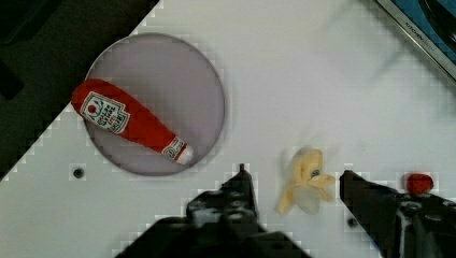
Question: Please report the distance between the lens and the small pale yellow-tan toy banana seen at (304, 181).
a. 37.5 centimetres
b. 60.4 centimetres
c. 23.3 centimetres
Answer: b.

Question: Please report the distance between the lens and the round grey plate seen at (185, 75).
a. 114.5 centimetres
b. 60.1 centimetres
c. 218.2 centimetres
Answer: b.

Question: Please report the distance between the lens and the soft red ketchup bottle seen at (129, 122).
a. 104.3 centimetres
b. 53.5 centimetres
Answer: b.

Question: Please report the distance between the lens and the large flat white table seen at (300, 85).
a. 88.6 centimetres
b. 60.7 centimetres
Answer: b.

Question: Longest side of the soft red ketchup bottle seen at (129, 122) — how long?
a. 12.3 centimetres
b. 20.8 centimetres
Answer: b.

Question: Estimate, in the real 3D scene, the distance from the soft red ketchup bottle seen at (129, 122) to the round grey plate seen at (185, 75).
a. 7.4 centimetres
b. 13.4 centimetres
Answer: b.

